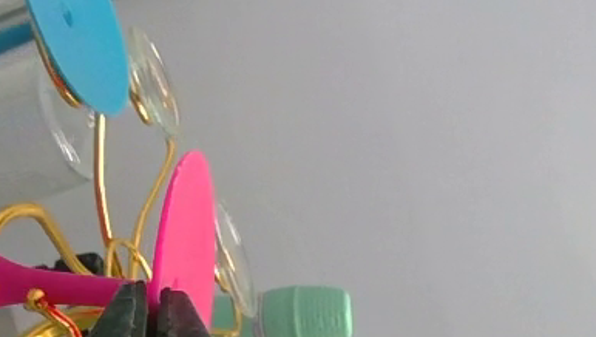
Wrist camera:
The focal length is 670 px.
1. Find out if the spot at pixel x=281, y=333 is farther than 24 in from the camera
no
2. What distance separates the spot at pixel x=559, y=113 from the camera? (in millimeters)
771 mm
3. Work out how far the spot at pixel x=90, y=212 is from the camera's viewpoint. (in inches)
30.4 in
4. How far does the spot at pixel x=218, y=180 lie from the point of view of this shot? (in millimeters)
775 mm
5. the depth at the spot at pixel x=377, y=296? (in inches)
30.5 in
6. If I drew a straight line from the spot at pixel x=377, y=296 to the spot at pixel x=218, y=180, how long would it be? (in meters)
0.222 m
